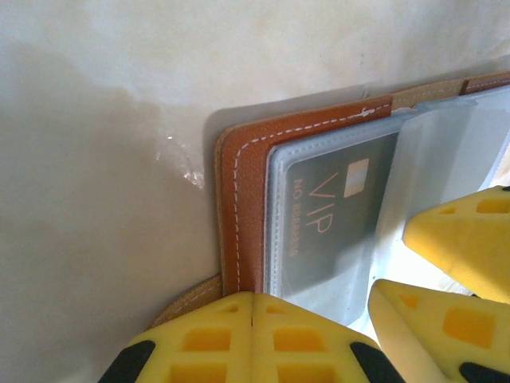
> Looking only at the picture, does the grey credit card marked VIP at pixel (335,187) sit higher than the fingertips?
yes
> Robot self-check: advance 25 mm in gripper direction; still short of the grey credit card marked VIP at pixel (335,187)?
no
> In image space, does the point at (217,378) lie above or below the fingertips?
below
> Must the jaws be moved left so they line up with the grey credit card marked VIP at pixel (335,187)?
no
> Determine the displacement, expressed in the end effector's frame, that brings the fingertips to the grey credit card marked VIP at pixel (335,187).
24 mm right, 34 mm up and 13 mm forward
